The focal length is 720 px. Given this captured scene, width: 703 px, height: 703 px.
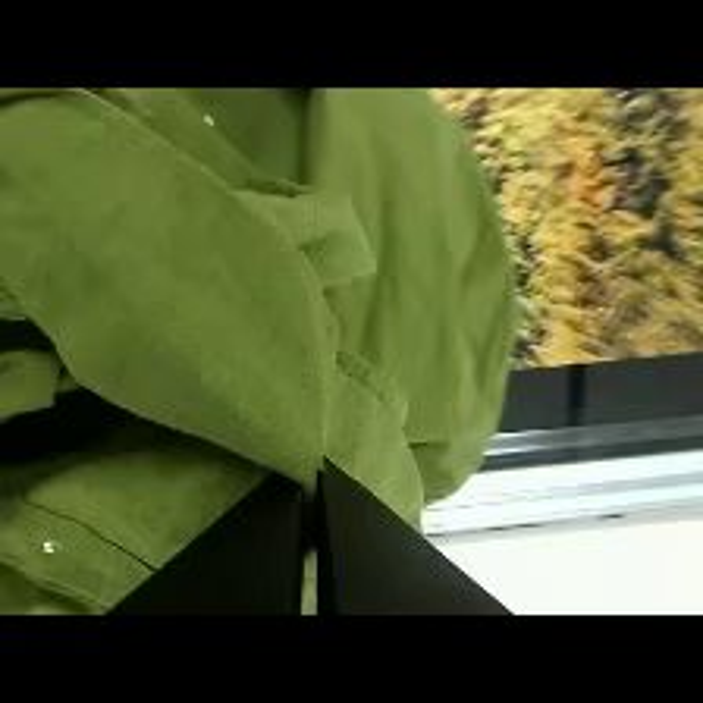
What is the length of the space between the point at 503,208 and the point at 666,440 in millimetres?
191

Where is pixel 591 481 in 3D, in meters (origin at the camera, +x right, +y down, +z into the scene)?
(0.189, 0.060, 0.474)

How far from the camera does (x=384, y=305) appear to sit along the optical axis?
365 mm

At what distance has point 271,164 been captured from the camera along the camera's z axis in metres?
0.357

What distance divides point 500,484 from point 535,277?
5.38 inches

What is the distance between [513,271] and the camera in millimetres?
392

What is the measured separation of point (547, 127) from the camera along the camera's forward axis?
0.411 m

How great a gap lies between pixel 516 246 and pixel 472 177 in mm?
63

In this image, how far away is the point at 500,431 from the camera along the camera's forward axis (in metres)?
0.464

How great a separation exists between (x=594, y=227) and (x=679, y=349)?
0.095m

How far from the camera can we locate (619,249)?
429 millimetres

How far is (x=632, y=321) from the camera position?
440mm

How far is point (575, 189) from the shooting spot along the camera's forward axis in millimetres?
420

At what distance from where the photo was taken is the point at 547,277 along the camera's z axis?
16.91 inches

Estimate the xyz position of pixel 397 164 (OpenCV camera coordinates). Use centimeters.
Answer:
(4.6, -11.2, 35.9)

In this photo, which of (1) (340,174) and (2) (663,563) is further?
(2) (663,563)

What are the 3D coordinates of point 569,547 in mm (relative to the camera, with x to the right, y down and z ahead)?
(177, 105, 481)

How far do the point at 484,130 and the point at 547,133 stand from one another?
3.7 cm

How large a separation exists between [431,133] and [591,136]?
11.5cm
